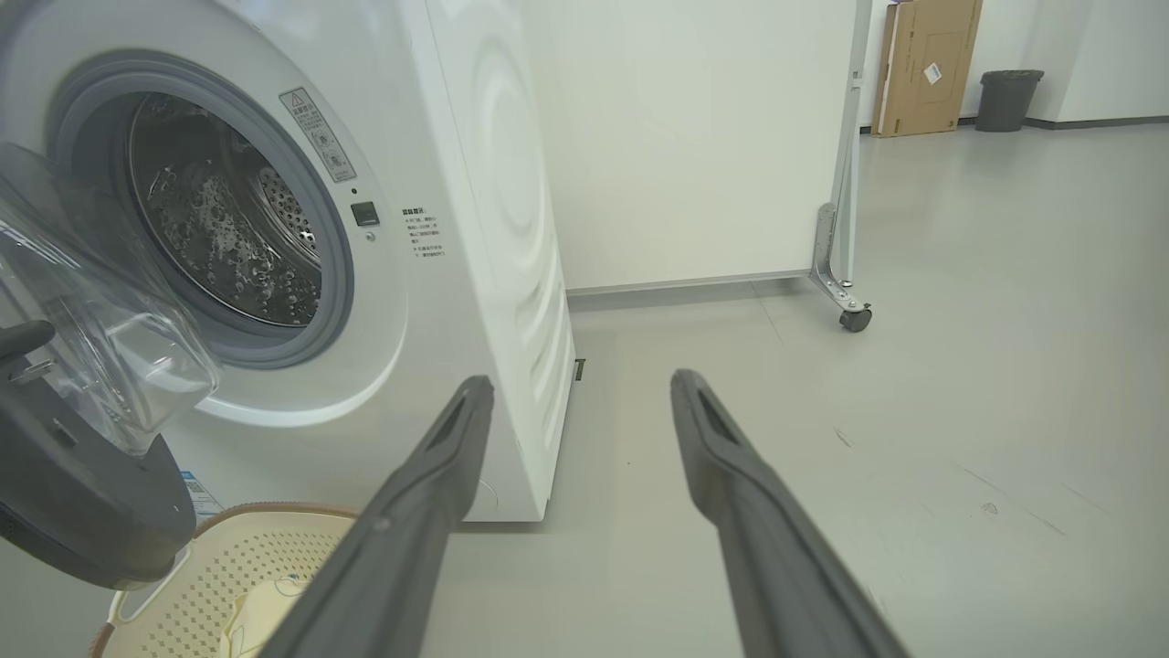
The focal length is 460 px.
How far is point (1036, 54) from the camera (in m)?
2.476
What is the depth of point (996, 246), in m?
1.217
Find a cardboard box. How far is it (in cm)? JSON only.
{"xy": [928, 64], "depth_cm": 239.1}
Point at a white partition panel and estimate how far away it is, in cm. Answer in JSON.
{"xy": [711, 137], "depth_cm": 95.4}
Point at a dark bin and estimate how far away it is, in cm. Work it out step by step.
Pixel: (1009, 100)
Edges: (981, 97), (1029, 103)
Span in the image = √((1029 - 981)² + (103 - 97)²) = 48 px
Physical span ≈ 24.9 cm
Depth = focal length × physical span / span in the image = 460 × 24.9 / 48 = 238.6 cm
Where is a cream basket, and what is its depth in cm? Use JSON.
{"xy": [193, 585], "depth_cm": 52.5}
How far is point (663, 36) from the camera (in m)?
0.866
